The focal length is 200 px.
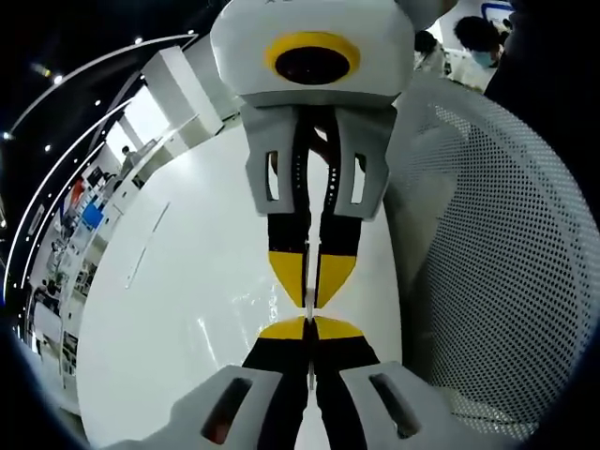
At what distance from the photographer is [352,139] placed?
9.6 cm

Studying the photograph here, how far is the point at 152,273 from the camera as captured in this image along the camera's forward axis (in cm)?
33.8

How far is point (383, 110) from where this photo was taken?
85 mm

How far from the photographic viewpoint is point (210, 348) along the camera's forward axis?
0.661ft

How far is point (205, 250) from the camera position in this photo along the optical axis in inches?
12.51

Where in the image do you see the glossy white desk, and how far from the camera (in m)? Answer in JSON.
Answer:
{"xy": [187, 310], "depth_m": 0.250}

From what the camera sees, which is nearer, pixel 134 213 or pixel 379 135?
pixel 379 135

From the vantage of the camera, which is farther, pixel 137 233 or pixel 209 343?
pixel 137 233

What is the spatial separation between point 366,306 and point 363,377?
0.144 meters

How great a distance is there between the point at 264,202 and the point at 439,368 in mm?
198

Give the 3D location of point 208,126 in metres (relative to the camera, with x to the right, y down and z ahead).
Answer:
(-2.218, -2.293, 3.767)

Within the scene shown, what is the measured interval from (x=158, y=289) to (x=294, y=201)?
14.49 inches

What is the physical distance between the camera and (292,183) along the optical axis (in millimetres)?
110

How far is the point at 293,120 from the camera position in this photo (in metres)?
0.096

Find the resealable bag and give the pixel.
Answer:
(308, 272)

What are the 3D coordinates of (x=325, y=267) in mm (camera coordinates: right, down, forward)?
(13, 26, 123)

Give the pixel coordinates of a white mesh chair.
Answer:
(497,272)

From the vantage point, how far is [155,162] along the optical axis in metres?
2.499

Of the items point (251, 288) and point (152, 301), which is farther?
point (152, 301)

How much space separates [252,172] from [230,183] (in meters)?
0.361
